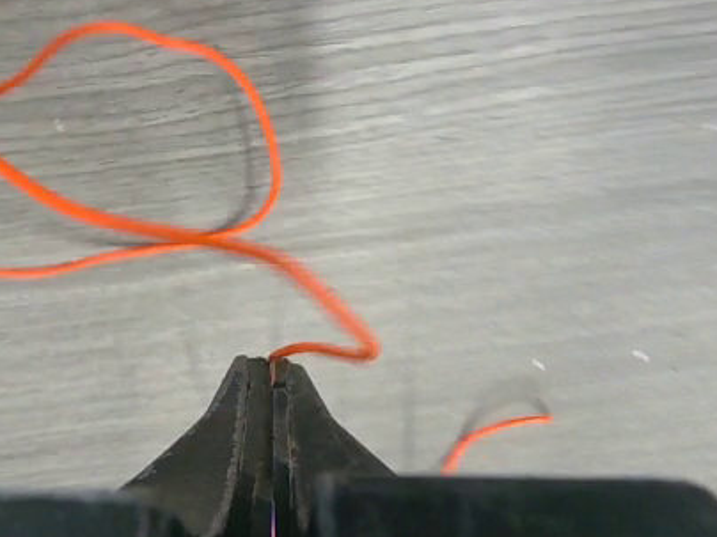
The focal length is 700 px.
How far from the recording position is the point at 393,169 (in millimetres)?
186

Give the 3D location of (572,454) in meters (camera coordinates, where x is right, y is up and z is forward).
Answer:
(0.077, -0.068, 0.259)

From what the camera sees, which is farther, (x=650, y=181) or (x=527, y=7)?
(x=650, y=181)

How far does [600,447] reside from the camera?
0.258 meters

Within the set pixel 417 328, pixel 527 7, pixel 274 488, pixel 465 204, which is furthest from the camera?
pixel 417 328

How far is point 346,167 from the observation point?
0.602 feet

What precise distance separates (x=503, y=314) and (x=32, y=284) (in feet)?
0.455

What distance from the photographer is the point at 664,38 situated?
0.591ft

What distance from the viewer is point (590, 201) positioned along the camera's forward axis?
202 mm

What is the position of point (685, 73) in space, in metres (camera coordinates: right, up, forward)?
(0.082, 0.049, 0.186)

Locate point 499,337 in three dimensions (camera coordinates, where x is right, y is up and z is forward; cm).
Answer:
(4.4, -2.2, 22.3)

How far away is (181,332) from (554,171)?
11.4 centimetres

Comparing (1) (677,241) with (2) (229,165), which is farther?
(1) (677,241)

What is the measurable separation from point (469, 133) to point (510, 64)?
19mm

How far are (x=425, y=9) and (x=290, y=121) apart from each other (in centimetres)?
4.1

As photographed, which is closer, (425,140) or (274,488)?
(274,488)

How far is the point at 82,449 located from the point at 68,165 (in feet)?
0.333

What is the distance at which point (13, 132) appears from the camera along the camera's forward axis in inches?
6.44

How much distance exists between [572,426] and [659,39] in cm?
13.2

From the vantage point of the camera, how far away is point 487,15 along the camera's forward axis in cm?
16.9

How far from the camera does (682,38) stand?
0.593 feet

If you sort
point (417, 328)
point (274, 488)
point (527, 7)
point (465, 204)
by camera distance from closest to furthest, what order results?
1. point (274, 488)
2. point (527, 7)
3. point (465, 204)
4. point (417, 328)

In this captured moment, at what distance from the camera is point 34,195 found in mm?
173
